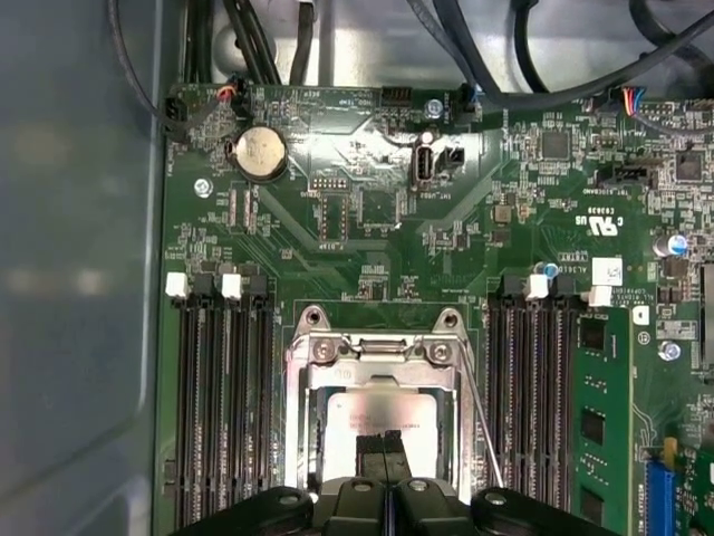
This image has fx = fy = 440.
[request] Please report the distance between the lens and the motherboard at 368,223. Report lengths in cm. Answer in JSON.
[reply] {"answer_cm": 18.2}
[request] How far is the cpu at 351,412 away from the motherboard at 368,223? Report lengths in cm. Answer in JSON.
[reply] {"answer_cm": 7.5}
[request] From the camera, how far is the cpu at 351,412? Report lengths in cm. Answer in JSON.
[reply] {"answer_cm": 17.1}
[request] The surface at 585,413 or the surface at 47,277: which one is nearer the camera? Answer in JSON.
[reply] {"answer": "surface at 47,277"}
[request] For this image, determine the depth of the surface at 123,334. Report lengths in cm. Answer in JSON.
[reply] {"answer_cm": 15.6}
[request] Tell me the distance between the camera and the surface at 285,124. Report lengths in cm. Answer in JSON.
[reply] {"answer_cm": 18.3}
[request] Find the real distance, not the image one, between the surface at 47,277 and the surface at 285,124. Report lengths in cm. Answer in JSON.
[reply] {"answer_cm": 10.6}
